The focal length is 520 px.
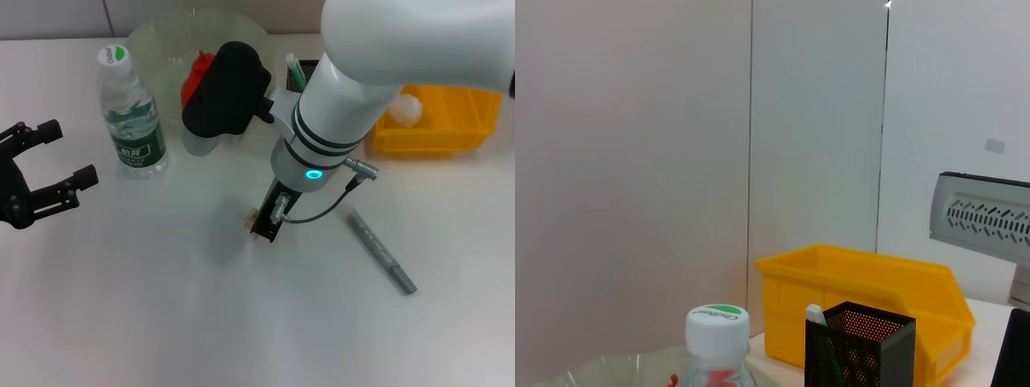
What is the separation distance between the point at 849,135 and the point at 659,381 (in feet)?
1.73

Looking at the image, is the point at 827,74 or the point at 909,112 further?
the point at 909,112

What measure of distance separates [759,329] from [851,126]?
1.246ft

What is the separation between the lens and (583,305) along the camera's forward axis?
0.47 metres

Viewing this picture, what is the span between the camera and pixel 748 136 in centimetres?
64.4

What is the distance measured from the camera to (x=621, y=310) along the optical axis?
1.664 ft

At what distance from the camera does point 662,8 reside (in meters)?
0.51

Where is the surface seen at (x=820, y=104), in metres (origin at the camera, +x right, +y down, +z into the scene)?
(0.073, -0.135, 0.789)

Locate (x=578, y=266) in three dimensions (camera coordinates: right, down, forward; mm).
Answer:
(-172, 65, 462)

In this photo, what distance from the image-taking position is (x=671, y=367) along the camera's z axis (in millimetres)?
498

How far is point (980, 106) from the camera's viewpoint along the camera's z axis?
0.89 metres

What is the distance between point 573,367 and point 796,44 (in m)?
0.48

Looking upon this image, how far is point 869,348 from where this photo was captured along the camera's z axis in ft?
1.35

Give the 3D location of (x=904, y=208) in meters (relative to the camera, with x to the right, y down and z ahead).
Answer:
(0.248, 0.028, 0.981)

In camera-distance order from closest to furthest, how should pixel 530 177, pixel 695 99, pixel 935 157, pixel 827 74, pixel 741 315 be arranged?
pixel 741 315 → pixel 530 177 → pixel 695 99 → pixel 827 74 → pixel 935 157

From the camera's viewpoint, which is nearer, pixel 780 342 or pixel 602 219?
pixel 602 219

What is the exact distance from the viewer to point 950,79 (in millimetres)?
912

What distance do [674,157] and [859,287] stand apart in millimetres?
232

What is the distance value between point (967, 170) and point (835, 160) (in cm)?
24.7

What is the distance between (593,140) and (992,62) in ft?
2.26

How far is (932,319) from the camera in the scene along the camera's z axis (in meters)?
0.62

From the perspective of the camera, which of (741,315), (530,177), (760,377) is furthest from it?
(760,377)
